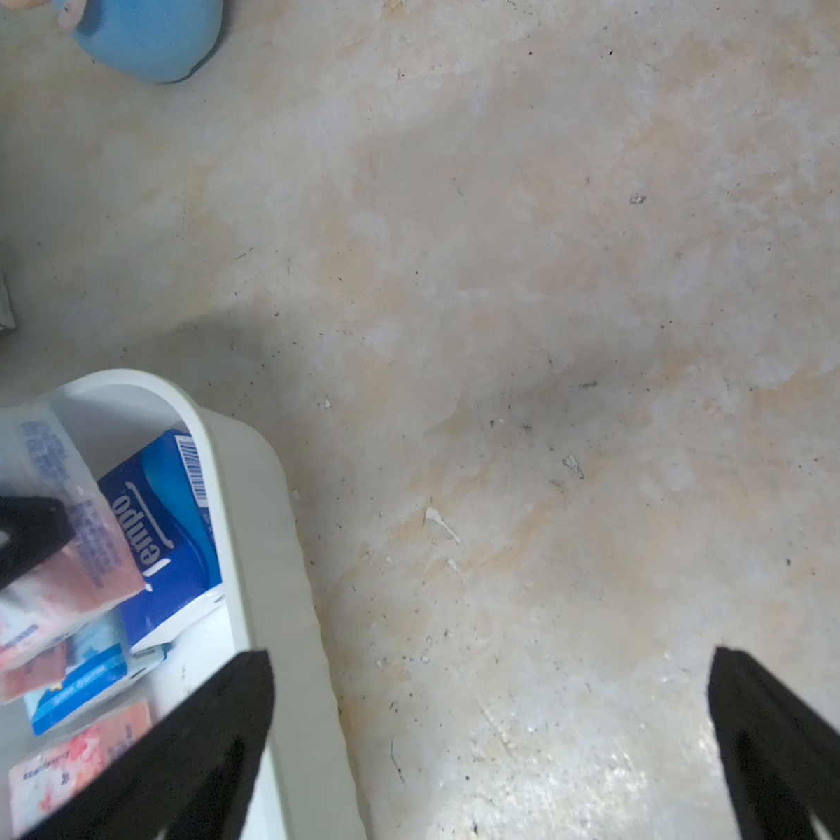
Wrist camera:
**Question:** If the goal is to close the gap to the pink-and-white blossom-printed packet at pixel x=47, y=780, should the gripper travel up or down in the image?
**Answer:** down

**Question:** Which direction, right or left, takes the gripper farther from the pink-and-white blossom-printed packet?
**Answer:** right

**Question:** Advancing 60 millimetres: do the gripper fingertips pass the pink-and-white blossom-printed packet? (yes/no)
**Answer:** yes

